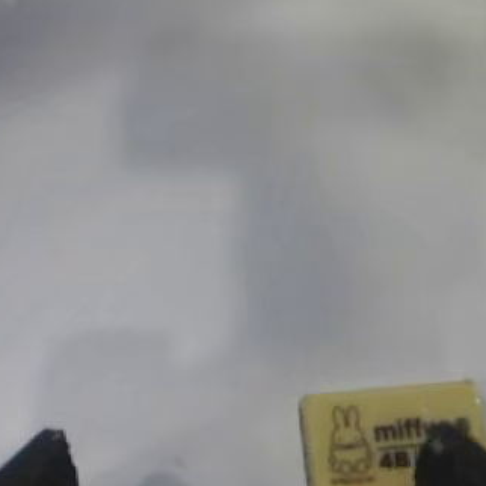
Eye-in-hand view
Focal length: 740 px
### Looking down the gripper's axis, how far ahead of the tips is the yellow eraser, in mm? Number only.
8

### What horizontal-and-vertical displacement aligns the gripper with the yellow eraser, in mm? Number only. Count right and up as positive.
[26, -6]

